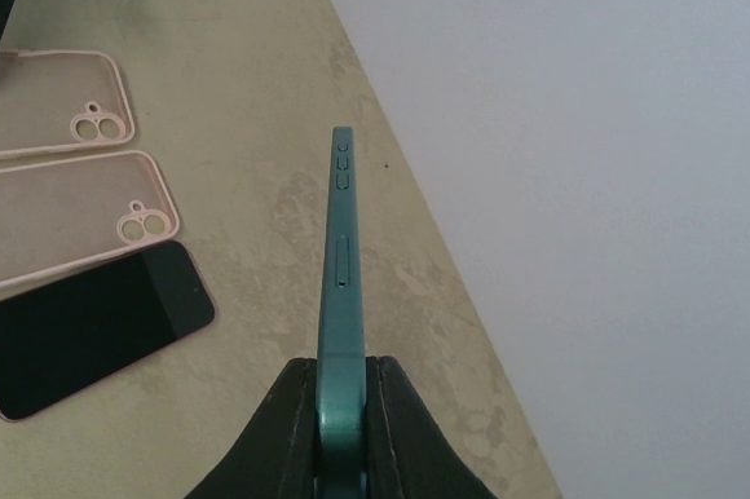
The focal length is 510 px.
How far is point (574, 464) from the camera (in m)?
0.556
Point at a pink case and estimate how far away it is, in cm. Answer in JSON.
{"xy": [4, 228], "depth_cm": 31.9}
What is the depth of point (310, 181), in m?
0.508
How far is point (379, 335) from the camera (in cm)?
48.9
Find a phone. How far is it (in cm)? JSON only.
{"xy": [42, 344], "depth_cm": 30.4}
